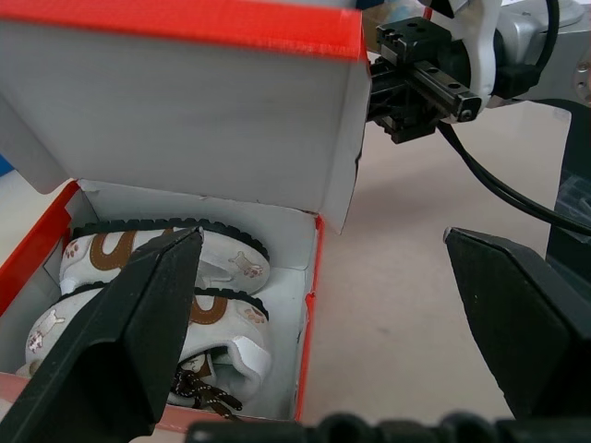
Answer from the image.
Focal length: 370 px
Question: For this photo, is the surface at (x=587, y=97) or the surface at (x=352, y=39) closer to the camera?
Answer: surface at (x=352, y=39)

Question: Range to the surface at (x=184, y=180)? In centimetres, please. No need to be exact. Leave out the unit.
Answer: 26

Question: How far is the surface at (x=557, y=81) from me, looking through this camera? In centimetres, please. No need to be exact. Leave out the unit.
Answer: 23

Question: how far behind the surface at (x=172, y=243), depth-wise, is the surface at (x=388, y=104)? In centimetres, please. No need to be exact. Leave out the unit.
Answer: 13

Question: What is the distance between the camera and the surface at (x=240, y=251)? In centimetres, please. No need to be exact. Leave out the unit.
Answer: 27

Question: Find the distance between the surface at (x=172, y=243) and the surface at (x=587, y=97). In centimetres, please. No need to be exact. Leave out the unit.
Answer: 28

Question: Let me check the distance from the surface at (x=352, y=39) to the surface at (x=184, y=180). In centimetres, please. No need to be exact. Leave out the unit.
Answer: 16

